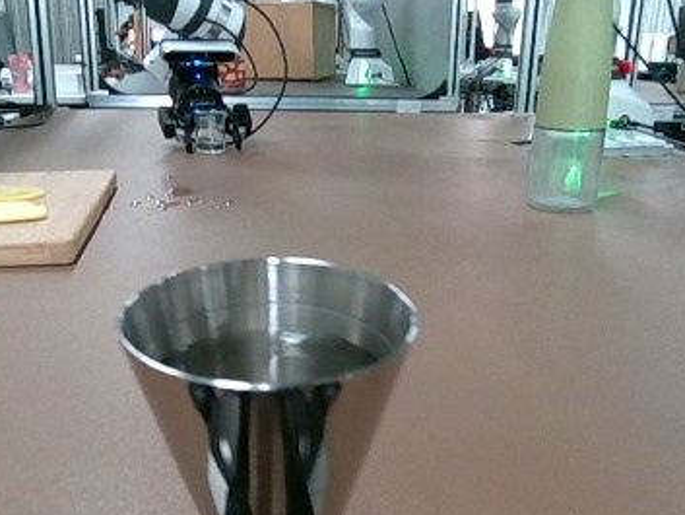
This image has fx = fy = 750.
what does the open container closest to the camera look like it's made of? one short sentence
It looks like shiny metal, probably stainless steel.
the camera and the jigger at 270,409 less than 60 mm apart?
No.
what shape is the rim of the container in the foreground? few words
round, a circle
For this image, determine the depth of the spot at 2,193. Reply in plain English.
Looks like 694 mm.
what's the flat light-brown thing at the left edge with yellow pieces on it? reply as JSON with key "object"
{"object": "cutting board"}
